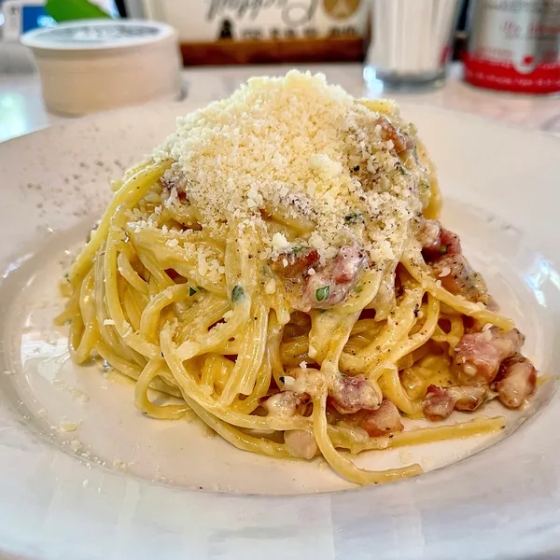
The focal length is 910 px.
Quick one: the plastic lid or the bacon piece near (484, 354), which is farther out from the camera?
The plastic lid is farther.
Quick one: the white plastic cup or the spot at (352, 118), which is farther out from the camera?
The white plastic cup is farther.
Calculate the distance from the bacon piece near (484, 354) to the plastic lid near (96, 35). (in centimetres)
About 31.2 centimetres apart.
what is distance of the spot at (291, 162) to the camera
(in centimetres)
Roughly 33.0 centimetres.
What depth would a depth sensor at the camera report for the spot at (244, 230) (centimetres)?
It's 31.8 centimetres away.
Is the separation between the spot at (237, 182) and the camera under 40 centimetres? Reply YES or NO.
YES
